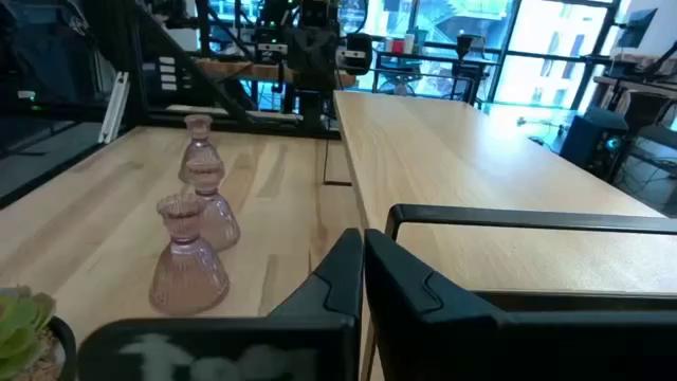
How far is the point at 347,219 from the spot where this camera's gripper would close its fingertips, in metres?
0.35

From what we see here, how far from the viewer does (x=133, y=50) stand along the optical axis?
25.16 inches

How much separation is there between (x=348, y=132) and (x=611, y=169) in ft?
12.19

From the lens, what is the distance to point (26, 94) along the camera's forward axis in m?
0.69

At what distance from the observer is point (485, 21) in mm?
3625

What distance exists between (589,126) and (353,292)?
12.700 ft

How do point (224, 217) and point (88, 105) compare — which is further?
point (88, 105)

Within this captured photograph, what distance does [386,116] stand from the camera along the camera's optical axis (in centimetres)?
38.1

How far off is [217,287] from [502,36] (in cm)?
421.8

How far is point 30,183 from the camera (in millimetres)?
456

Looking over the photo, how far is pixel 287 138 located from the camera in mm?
736

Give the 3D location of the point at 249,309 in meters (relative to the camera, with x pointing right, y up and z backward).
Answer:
(-0.077, -0.105, -0.302)

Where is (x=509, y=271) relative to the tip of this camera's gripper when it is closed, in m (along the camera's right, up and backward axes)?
(0.064, -0.017, -0.040)

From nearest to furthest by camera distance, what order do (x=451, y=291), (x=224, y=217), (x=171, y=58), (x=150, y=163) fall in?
(x=451, y=291) → (x=224, y=217) → (x=150, y=163) → (x=171, y=58)

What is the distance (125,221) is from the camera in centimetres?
40.1

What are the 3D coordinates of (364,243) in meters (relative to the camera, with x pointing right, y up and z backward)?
(0.007, -0.015, -0.094)

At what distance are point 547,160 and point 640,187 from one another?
11.782 feet

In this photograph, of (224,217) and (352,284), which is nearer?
(352,284)

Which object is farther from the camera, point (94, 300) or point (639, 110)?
point (639, 110)

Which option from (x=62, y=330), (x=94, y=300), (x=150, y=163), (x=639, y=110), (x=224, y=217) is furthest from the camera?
(x=639, y=110)

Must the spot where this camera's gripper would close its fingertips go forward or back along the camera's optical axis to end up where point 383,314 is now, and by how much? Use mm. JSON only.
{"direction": "back", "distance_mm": 26}

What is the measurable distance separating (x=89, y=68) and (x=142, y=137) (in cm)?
23.0

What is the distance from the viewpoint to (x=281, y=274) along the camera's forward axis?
0.35 metres

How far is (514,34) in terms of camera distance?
11.960 feet

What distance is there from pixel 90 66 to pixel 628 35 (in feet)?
14.37

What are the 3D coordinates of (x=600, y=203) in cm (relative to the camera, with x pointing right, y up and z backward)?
(17.3, -0.9, -22.3)

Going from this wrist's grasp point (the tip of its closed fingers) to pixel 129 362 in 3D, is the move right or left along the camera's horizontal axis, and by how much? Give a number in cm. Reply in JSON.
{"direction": "left", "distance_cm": 3.1}
